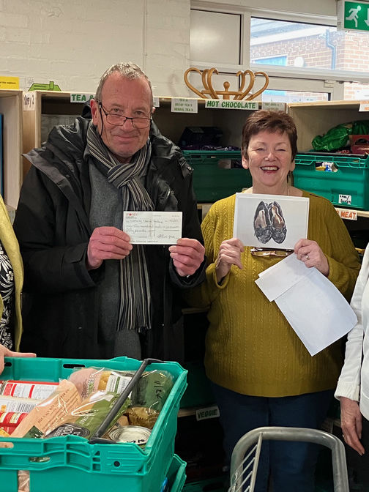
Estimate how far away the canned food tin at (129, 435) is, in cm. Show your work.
Endpoints: (108, 432), (149, 437)
Real size ~ 6.6 cm
Size in the image = sqrt((149 - 108)**2 + (437 - 432)**2) = 41 px
Focal length ~ 730 px
Distance from the camera = focal length * real size / size in the image = 730 * 6.6 / 41 = 117.5 cm
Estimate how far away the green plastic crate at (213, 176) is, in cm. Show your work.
Endpoints: (192, 176), (251, 177)
Real size ~ 25.4 cm
Size in the image = sqrt((251 - 192)**2 + (177 - 176)**2) = 59 px
Distance from the camera = focal length * real size / size in the image = 730 * 25.4 / 59 = 314.3 cm
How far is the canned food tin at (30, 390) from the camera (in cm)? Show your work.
Endpoints: (3, 389), (54, 391)
Real size ~ 9.4 cm
Size in the image = sqrt((54 - 3)**2 + (391 - 389)**2) = 51 px
Distance from the camera = focal length * real size / size in the image = 730 * 9.4 / 51 = 134.5 cm
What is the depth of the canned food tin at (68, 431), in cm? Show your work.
Endpoints: (48, 433), (90, 434)
Real size ~ 6.6 cm
Size in the image = sqrt((90 - 48)**2 + (434 - 433)**2) = 42 px
Distance from the camera = focal length * real size / size in the image = 730 * 6.6 / 42 = 114.7 cm
